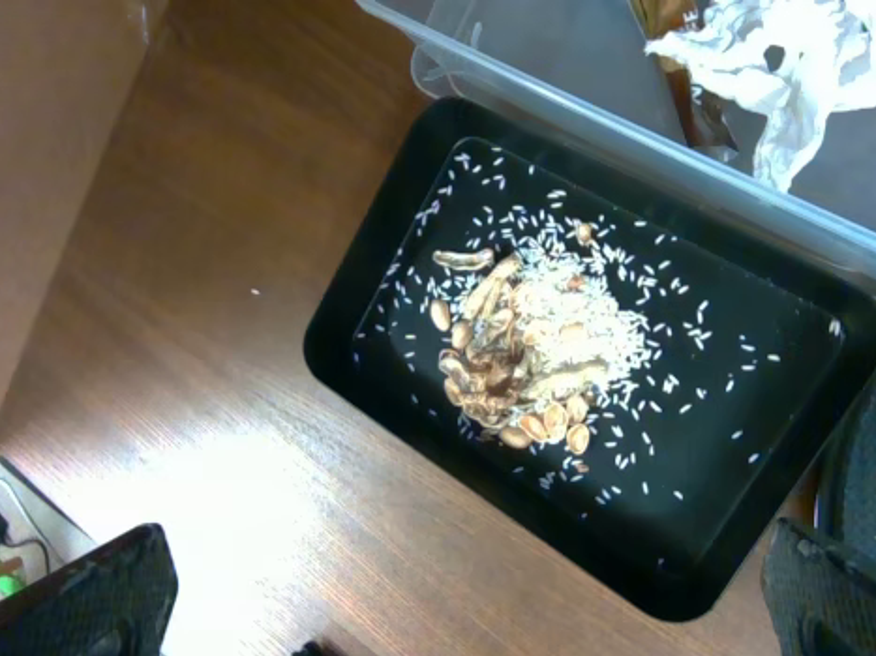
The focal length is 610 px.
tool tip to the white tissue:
30.8 centimeters
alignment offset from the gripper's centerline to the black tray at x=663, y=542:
right 10.6 centimeters / down 18.0 centimeters
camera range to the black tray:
34.0 centimeters
